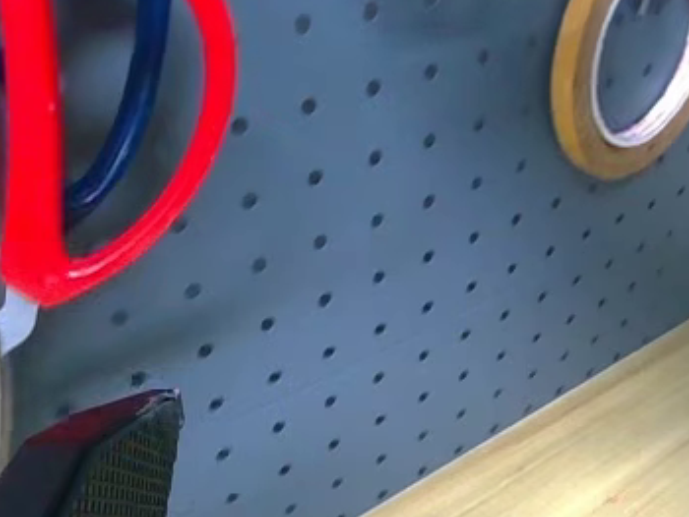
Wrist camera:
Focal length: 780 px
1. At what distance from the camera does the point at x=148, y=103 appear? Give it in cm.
About 19.0cm.
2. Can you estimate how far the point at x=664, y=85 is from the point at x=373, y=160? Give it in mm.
It's about 149mm.
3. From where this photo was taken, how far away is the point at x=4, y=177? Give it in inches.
Estimated at 6.6in.
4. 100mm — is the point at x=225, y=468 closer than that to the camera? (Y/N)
N.
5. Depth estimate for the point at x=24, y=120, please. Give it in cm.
It's 15.1cm away.
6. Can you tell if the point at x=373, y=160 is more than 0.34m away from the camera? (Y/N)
N.
